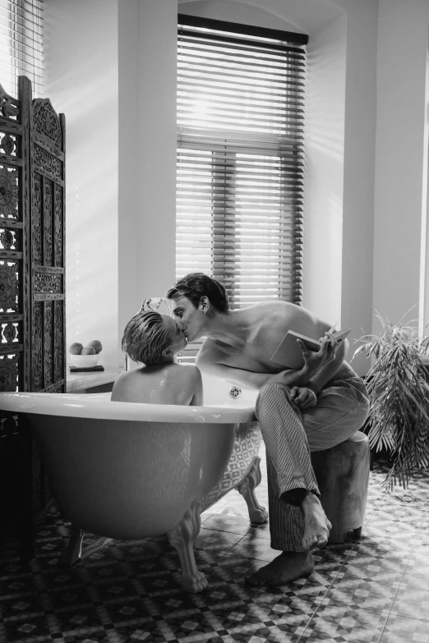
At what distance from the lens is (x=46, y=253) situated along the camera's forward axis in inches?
106

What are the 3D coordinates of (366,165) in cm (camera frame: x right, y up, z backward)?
(101, 104, -436)

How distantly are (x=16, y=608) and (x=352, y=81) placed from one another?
3682 millimetres

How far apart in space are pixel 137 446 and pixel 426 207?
10.5 feet

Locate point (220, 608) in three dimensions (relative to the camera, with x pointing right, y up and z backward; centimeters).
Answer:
(2, -88, -201)

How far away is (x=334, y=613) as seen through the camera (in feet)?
6.49

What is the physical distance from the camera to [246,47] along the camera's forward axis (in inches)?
173

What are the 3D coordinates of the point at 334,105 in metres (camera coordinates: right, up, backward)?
(0.79, 1.44, -4.34)

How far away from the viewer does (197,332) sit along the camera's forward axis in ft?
8.04

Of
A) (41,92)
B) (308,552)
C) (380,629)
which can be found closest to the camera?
(380,629)

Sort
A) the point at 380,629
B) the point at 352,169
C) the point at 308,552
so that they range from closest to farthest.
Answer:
the point at 380,629 < the point at 308,552 < the point at 352,169

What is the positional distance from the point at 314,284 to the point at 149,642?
3091 millimetres

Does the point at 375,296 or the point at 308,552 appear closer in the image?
the point at 308,552

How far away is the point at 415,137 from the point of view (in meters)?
4.29

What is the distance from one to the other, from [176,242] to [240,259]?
506mm

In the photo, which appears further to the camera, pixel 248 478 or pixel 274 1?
pixel 274 1

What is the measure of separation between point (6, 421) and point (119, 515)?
645 mm

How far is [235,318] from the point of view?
2.56 meters

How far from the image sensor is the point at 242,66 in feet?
14.4

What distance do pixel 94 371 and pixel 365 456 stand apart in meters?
1.49

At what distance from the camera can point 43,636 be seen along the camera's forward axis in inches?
71.2

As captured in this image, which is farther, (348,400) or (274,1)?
(274,1)

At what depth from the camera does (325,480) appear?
2504 mm
